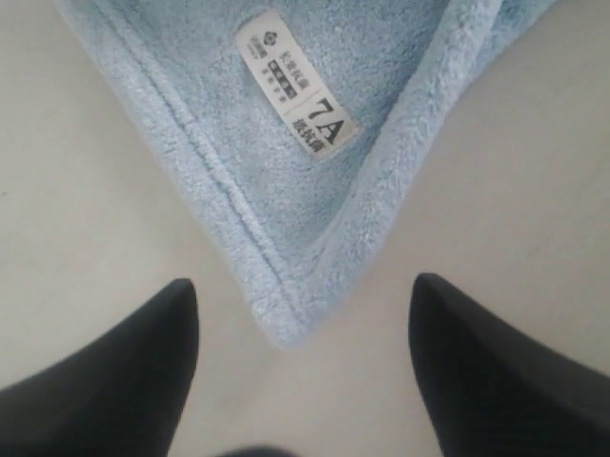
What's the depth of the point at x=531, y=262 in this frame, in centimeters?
16.6 centimeters

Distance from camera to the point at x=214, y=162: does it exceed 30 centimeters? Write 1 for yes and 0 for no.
0

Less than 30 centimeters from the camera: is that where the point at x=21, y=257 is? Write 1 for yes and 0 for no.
1

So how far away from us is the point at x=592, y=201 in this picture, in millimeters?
161 millimeters

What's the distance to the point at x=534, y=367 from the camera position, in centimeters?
7.4 centimeters

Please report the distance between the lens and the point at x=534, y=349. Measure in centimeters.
8.1 centimeters

